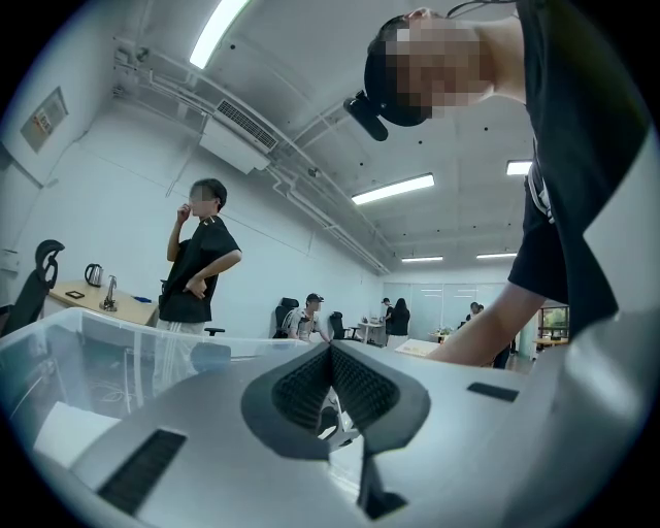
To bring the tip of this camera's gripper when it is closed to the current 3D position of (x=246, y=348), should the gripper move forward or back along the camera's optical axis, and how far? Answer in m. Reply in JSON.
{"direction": "forward", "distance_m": 0.272}

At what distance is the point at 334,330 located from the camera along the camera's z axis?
3563mm

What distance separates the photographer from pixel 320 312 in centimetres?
342.1

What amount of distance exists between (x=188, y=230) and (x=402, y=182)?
9.464 feet

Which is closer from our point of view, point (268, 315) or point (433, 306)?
point (268, 315)

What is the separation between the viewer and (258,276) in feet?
7.939

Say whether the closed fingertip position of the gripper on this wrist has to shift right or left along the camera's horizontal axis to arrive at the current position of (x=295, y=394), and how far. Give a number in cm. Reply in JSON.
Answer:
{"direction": "left", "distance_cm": 2.6}

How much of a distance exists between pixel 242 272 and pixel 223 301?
1.714ft

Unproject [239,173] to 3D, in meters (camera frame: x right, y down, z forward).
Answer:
(-1.472, -1.472, 2.119)

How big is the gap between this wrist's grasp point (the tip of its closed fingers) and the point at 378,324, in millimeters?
5219

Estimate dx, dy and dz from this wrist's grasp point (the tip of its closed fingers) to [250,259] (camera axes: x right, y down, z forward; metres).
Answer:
(-1.285, -0.126, 2.210)

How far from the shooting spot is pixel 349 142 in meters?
2.145

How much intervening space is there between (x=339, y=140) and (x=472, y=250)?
541.5cm

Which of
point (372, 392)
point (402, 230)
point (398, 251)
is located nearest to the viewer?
point (372, 392)

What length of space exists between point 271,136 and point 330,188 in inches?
64.24

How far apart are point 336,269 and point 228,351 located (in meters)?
3.665

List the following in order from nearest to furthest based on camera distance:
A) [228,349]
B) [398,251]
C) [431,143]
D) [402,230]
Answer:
[228,349] < [431,143] < [402,230] < [398,251]

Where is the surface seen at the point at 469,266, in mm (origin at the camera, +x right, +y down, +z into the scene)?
(4633, 89, 4156)

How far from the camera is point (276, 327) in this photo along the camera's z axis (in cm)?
240.7

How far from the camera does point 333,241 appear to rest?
3959mm

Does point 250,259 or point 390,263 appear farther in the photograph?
point 390,263

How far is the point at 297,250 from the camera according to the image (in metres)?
3.071

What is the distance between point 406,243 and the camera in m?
4.880

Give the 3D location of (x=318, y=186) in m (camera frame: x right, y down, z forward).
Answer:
(-0.228, -1.470, 2.750)

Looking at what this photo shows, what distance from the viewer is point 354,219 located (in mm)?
4026

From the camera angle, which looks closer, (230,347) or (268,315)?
(230,347)

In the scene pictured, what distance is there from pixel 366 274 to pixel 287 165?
4008 millimetres
